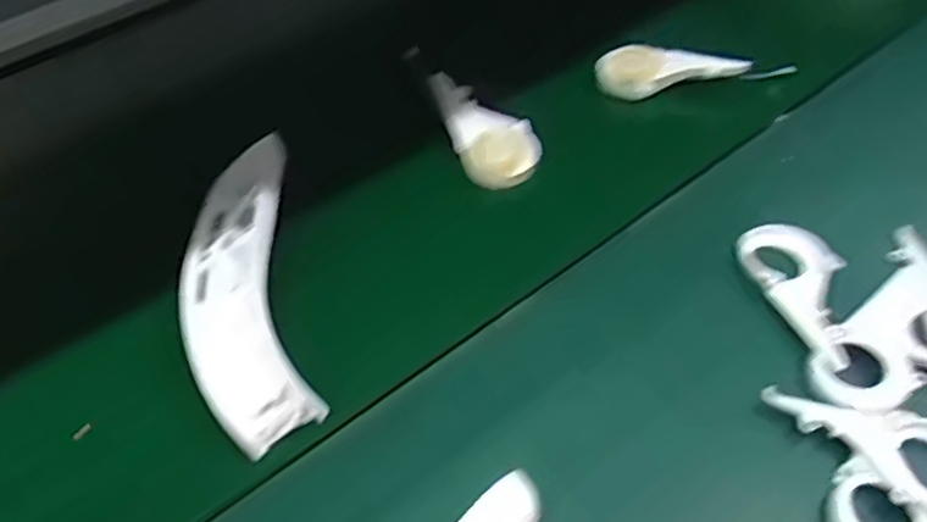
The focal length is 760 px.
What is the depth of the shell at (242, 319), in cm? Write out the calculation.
Edge pixels: (222, 173), (267, 453)
True size ≈ 15.3 cm
Size in the image = √((267 - 222)² + (453 - 173)²) = 284 px
Depth = focal length · true size / size in the image = 760 · 15.3 / 284 = 40.9 cm
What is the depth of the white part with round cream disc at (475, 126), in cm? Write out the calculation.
Edge pixels: (416, 47), (494, 189)
True size ≈ 10.7 cm
Size in the image = √((494 - 416)² + (189 - 47)²) = 162 px
Depth = focal length · true size / size in the image = 760 · 10.7 / 162 = 50.2 cm
